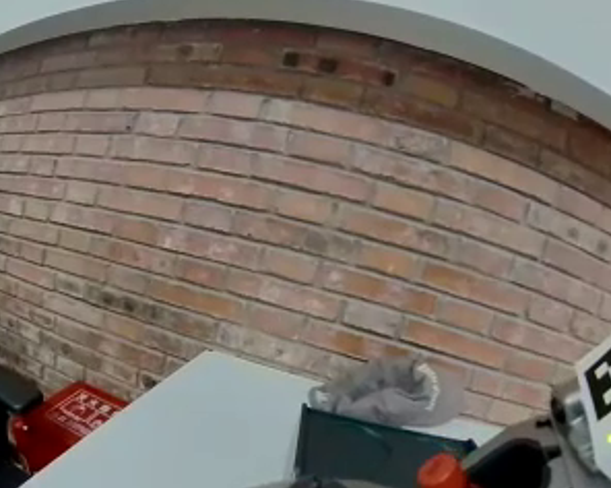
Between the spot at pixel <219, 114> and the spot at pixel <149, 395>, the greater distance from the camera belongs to the spot at pixel <219, 114>.
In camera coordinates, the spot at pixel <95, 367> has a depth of 690 millimetres.
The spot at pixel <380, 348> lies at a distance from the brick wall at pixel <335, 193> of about 318 millimetres.
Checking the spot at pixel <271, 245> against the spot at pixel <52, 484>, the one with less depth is the spot at pixel <52, 484>.
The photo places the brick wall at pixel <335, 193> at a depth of 609 millimetres.
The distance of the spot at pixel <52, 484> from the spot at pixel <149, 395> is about 207 millimetres.
